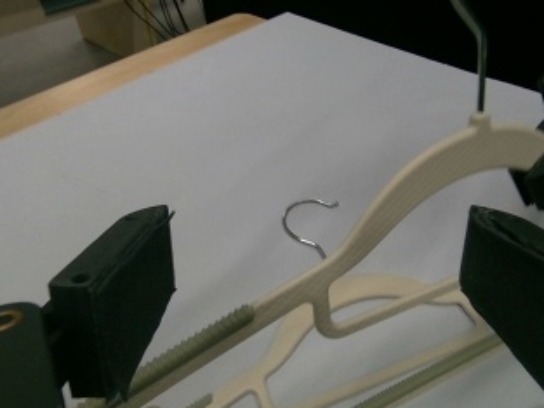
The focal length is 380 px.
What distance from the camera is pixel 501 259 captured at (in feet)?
0.26

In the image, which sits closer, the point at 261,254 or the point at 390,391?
the point at 390,391

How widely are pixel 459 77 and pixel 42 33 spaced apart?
214.4 cm

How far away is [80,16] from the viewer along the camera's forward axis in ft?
5.87

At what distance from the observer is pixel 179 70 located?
1.555 ft

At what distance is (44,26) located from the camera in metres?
1.99

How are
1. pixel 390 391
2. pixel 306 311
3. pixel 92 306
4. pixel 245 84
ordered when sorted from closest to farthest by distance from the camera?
pixel 92 306 < pixel 390 391 < pixel 306 311 < pixel 245 84

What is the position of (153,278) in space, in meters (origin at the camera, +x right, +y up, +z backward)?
(-0.026, -0.017, -0.084)

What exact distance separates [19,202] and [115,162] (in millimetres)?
84

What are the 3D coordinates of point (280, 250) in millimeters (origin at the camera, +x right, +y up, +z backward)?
(7, -35, -286)

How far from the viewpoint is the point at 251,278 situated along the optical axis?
0.27 meters

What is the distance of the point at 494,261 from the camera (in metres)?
0.08

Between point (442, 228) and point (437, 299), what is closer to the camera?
point (437, 299)

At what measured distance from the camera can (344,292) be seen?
26.0cm

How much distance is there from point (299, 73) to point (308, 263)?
0.28 m

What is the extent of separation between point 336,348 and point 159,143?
10.00 inches

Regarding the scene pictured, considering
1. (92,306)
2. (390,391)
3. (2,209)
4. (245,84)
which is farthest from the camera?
(245,84)

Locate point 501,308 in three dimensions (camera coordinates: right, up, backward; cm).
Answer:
(4.9, -2.2, -8.0)

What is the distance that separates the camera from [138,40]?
1.62 metres

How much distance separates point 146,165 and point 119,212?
0.194 feet

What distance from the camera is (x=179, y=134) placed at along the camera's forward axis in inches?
15.11

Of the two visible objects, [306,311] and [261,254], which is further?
[261,254]

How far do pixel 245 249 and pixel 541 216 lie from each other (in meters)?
0.25
